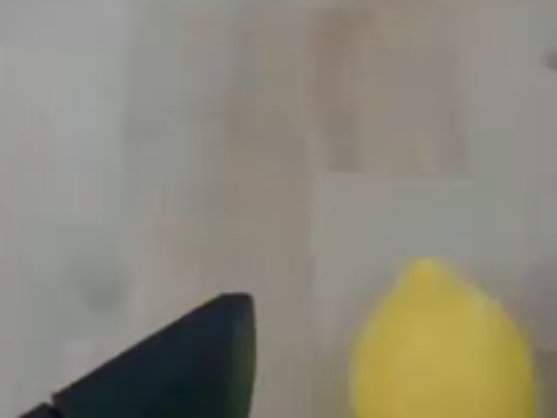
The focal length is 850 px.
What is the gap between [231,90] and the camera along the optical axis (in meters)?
0.23

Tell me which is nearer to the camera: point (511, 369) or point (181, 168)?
point (511, 369)

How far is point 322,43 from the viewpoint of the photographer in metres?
0.24

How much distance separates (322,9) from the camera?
24.4 centimetres

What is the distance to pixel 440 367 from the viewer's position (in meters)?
0.18

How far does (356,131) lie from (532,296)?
6.6 cm

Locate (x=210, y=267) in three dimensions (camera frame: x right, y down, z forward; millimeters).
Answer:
(-16, 14, 212)

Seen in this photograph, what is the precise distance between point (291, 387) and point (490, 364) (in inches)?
2.05

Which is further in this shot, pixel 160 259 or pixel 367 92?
pixel 367 92

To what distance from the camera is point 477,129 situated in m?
0.24

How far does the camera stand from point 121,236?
211mm

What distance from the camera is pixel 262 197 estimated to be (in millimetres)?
221

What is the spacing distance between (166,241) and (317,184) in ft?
0.14

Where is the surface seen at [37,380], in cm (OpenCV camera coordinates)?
(-5.2, 3.8, 19.7)

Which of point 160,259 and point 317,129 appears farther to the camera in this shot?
point 317,129

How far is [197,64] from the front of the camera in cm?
23.0

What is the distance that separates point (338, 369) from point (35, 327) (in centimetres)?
7.1

